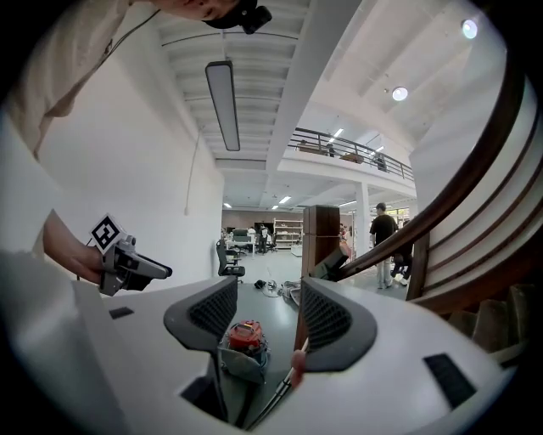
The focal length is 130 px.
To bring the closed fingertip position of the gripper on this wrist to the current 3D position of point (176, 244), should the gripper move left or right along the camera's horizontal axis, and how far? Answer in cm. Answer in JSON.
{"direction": "left", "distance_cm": 113.2}

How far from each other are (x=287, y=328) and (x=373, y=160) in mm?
4814

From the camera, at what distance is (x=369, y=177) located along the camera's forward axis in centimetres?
291.8

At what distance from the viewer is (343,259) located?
1.494 ft

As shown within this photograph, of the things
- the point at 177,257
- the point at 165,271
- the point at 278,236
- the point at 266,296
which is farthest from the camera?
the point at 278,236

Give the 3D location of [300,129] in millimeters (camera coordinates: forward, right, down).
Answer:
(2972, 790, -2276)

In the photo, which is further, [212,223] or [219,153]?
[212,223]

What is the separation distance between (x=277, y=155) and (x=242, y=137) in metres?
0.67

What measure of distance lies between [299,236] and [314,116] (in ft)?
14.46

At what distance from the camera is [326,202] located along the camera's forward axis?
4.92 meters

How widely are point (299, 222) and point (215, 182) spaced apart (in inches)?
150.61

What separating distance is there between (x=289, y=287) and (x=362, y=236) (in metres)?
2.19

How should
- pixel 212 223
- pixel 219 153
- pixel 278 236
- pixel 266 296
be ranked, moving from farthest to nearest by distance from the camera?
1. pixel 278 236
2. pixel 212 223
3. pixel 219 153
4. pixel 266 296

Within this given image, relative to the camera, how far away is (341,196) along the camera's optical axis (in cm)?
444.7

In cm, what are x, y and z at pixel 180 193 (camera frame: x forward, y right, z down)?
(137.4, -111.7, -27.4)

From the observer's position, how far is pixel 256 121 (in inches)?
60.78

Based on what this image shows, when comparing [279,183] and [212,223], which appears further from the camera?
[279,183]

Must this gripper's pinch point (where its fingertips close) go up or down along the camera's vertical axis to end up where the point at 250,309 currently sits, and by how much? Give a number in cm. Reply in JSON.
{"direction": "down", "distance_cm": 127.1}

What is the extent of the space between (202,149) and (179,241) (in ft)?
4.89

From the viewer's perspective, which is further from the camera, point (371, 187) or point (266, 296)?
point (371, 187)

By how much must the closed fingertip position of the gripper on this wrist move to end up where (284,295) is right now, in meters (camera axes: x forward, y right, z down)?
(1.875, 0.242, 1.316)

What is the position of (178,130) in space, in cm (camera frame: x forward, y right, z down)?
(110.5, -104.9, -96.7)

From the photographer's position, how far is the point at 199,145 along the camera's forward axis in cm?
172.0

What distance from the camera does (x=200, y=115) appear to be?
1.33 m

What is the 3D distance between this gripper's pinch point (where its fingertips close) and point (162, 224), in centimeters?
143.4

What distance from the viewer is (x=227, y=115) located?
1.06 metres

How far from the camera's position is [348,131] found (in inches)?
144.58
